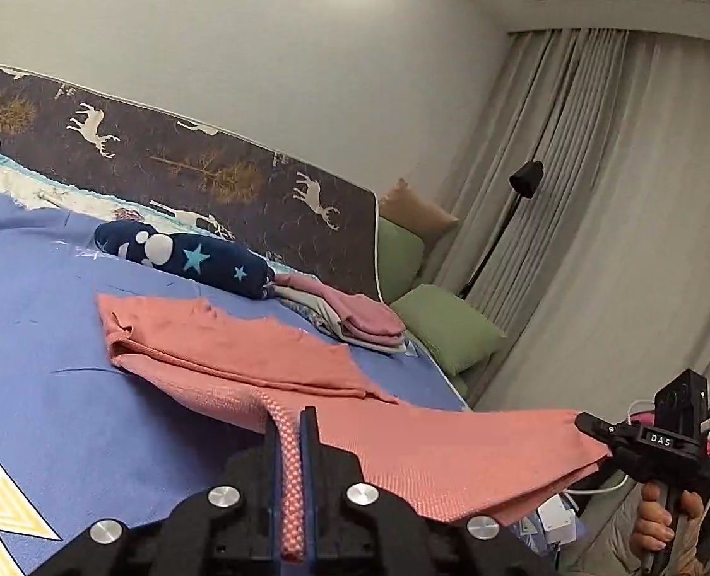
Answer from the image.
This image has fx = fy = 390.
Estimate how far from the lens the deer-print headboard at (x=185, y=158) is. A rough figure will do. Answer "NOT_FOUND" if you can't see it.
About 132 cm.
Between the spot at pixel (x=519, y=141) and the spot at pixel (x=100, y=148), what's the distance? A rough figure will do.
About 189 cm, straight-line.
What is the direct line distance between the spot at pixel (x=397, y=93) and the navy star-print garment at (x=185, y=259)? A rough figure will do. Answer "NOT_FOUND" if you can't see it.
My estimate is 159 cm.
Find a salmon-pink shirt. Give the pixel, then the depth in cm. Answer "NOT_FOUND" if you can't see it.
(x=248, y=353), 46 cm
